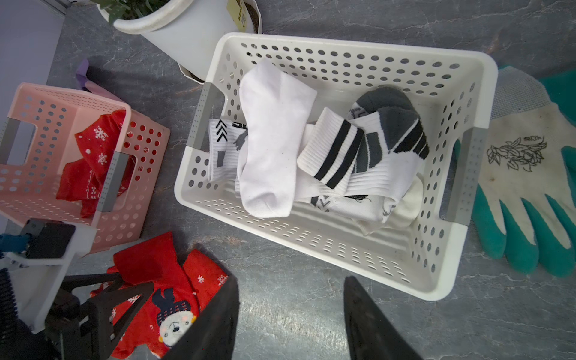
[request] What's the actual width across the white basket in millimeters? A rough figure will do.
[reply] In reality, the white basket is 208 mm wide.
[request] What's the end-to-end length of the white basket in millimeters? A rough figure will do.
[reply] End to end, the white basket spans about 294 mm.
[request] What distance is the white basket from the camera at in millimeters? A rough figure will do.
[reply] The depth of the white basket is 222 mm.
